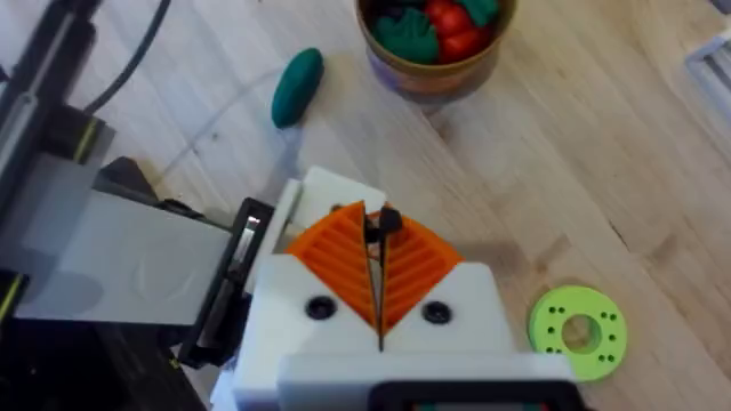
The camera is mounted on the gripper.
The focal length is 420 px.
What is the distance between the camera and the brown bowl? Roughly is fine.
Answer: 15 in
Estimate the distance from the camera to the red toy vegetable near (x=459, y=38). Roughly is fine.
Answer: 15 in
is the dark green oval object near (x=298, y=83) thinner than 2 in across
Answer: yes
